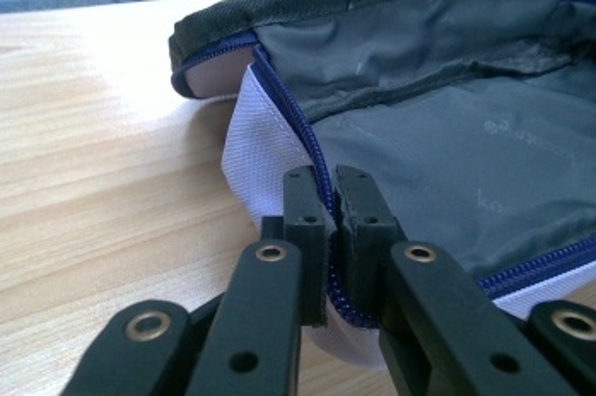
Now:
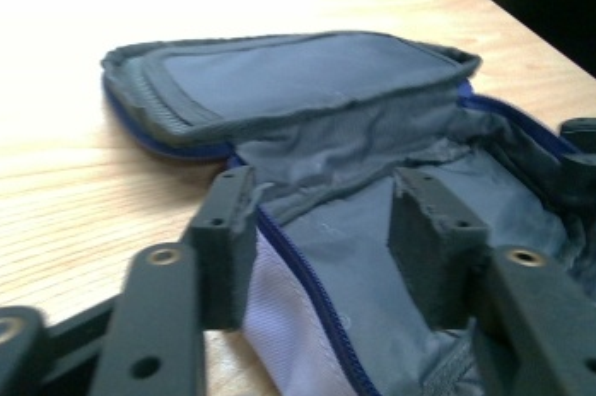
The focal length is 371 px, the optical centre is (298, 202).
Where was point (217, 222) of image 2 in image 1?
on the gripper
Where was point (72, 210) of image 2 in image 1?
out of view
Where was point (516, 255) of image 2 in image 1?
on the gripper
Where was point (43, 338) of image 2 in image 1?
on the gripper
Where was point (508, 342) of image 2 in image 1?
on the gripper
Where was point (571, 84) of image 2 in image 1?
out of view
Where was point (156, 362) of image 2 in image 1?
on the gripper
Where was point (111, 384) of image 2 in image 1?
on the gripper
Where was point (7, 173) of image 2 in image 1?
out of view
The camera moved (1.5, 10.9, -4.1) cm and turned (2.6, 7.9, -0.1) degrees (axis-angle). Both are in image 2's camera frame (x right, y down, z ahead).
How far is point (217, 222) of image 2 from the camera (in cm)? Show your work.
Match in image 1: it moves with the camera, so can't triangulate
Estimated depth ≈ 8.0 cm
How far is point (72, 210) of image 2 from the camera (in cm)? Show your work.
Match in image 1: out of view, so can't triangulate
Estimated depth ≈ 14.7 cm
